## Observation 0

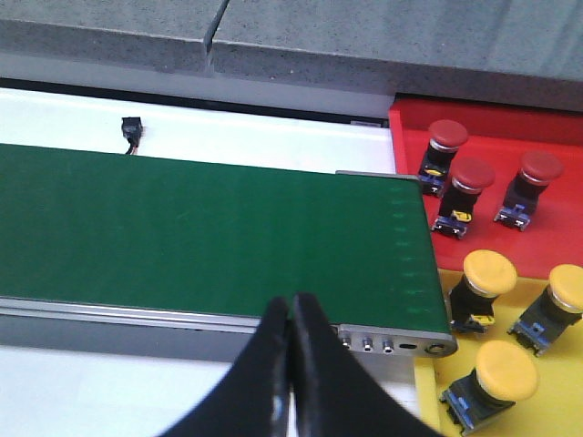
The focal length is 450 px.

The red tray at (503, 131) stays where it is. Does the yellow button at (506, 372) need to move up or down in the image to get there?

Up

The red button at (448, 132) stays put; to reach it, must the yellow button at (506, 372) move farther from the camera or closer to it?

Farther

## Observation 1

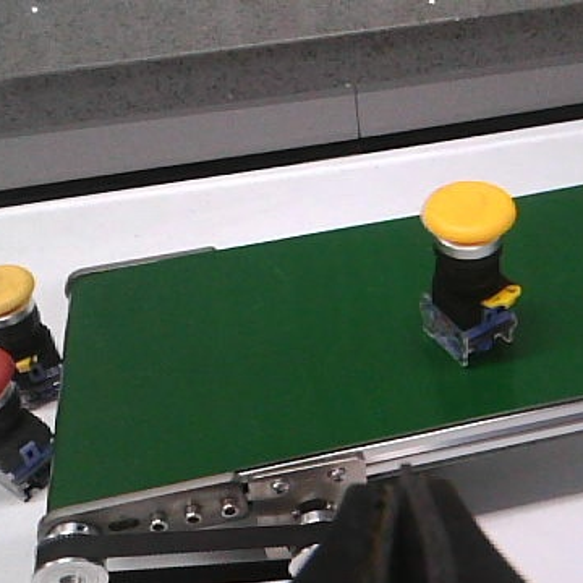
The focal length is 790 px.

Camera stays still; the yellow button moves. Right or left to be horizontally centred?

Left

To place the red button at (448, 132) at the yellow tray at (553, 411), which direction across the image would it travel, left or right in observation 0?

Right

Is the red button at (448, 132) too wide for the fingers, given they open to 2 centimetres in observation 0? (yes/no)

Yes

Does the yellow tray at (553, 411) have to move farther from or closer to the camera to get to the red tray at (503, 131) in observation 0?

Farther

